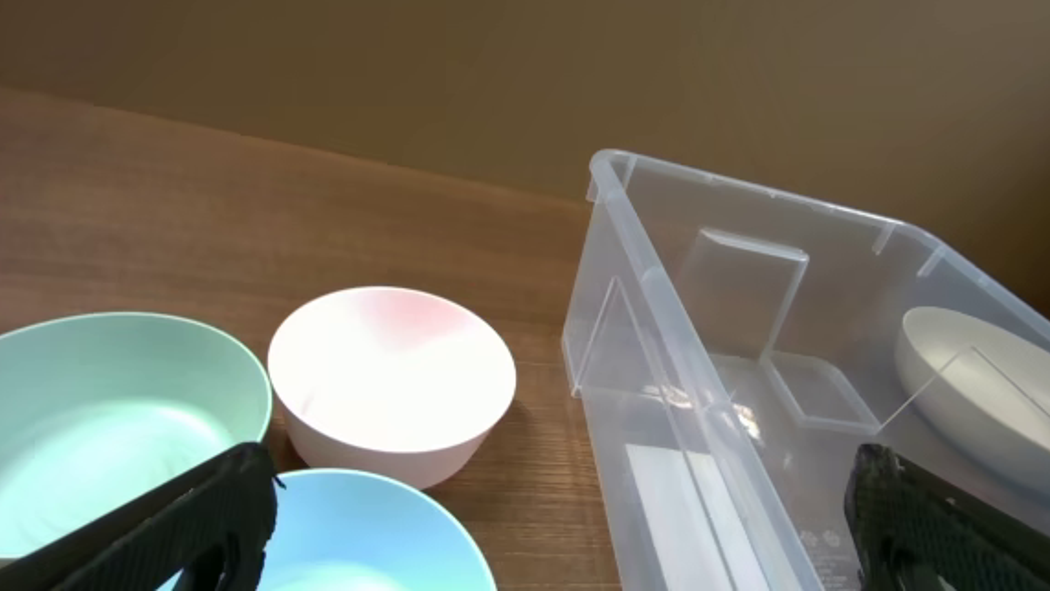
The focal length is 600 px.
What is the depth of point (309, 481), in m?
0.227
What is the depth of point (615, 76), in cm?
58.2
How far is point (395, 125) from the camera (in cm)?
57.7
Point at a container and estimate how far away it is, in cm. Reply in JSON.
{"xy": [760, 294], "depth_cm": 44.7}
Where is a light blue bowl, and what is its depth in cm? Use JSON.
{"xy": [366, 536], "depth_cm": 23.9}
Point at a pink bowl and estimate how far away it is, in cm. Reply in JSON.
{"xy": [390, 364], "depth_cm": 34.4}
